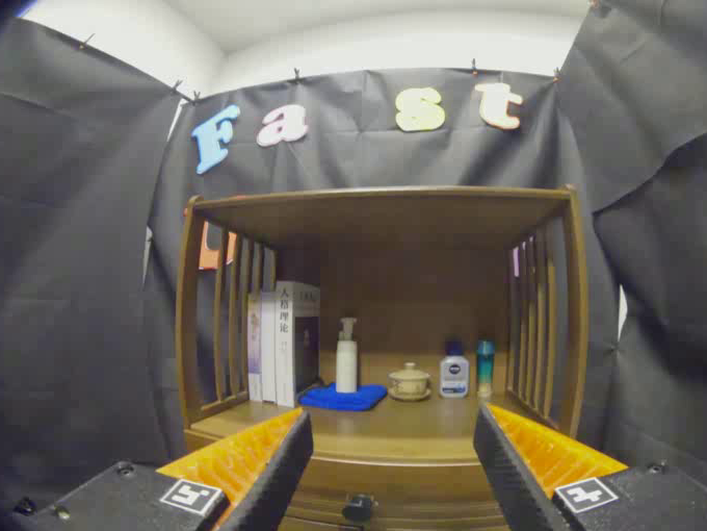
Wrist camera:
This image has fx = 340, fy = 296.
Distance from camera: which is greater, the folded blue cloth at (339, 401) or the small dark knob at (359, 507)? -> The folded blue cloth.
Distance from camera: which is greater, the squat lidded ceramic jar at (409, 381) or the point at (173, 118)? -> The point at (173, 118).
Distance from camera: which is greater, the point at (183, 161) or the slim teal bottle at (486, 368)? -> The point at (183, 161).
